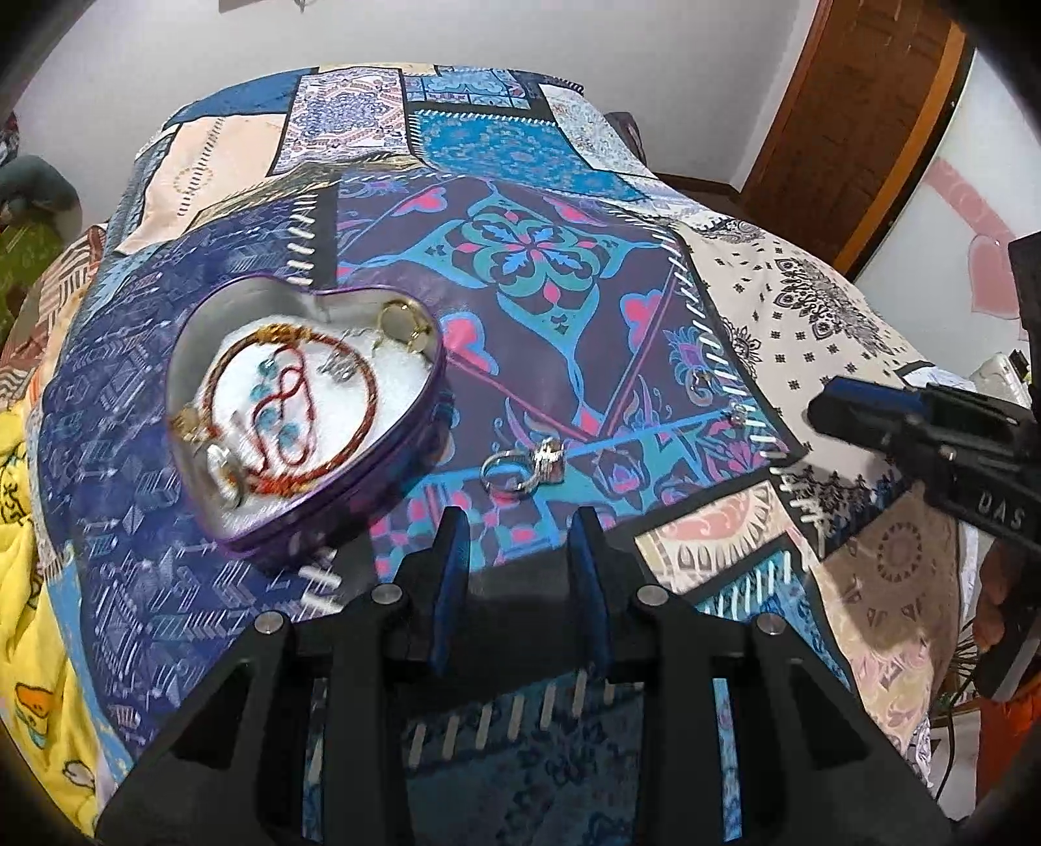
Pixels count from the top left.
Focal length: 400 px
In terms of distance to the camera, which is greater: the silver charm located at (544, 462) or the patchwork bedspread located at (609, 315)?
the patchwork bedspread
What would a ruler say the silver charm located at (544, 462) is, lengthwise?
3.3 cm
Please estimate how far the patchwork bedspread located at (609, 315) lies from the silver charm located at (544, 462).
8.1 cm
